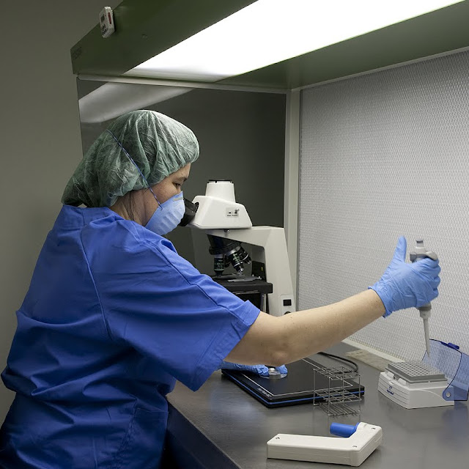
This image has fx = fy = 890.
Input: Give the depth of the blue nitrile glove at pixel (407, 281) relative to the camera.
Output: about 1.75 m
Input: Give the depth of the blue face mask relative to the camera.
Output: about 1.84 m
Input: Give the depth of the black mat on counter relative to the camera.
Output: about 1.93 m
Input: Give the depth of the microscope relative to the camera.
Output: about 2.29 m
